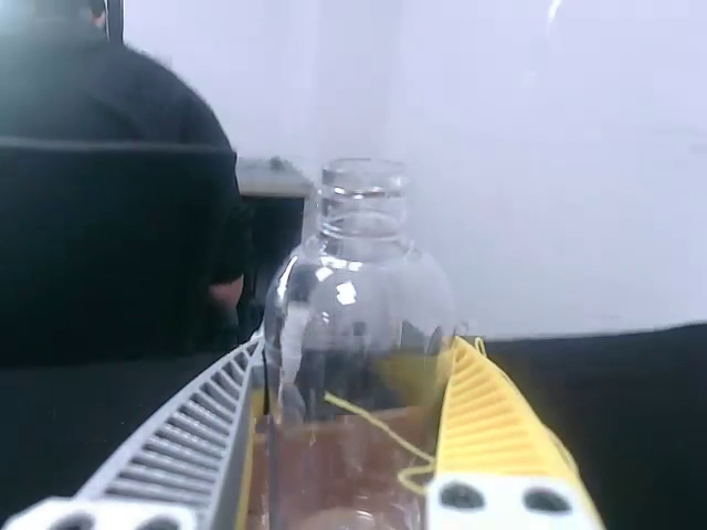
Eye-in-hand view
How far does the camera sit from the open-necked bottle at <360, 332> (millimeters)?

Approx. 104 mm

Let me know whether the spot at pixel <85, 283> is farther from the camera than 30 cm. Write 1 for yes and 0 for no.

1

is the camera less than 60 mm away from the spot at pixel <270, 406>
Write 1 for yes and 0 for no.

0

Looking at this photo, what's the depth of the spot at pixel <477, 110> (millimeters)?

Approx. 1145 mm

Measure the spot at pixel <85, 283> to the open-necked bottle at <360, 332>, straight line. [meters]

Approx. 0.559 m

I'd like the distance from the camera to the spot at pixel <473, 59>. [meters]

Approx. 1.158 m

